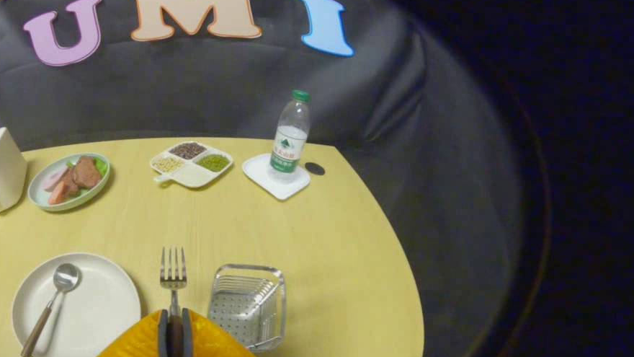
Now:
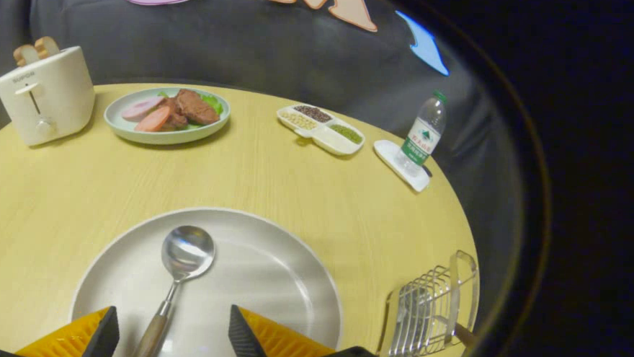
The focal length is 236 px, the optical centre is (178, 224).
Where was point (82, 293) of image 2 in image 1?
[18, 304]
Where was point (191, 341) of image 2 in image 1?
[70, 327]
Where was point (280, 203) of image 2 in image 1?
[130, 240]
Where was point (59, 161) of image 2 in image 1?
[6, 228]
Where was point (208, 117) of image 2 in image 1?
[92, 183]
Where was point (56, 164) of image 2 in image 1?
[4, 230]
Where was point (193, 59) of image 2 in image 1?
[97, 118]
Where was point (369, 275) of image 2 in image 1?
[195, 283]
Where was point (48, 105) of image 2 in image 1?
out of view
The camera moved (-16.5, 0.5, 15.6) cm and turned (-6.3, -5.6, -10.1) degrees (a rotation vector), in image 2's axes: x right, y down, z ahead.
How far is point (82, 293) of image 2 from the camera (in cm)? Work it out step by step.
Same point in image 1: (18, 304)
Lens distortion: too large to triangulate
Depth ~ 17.2 cm
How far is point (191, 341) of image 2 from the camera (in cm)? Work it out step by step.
Same point in image 1: (70, 327)
Lens distortion: too large to triangulate
Depth ~ 16.8 cm
